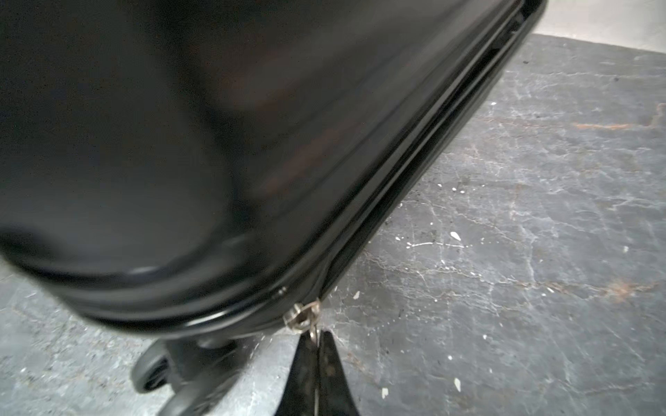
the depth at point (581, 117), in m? 0.260 meters.
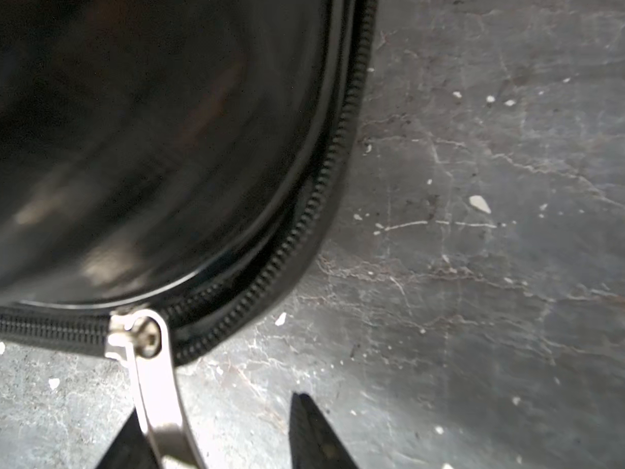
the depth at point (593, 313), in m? 0.164 meters.
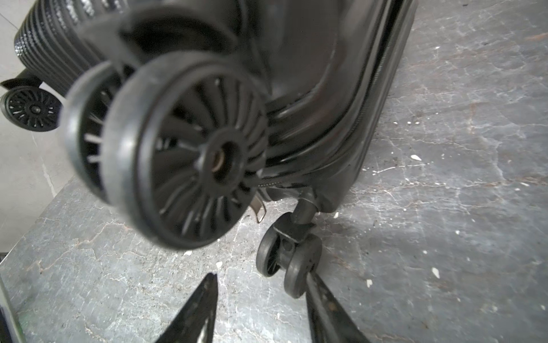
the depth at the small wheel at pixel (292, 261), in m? 0.146 meters.
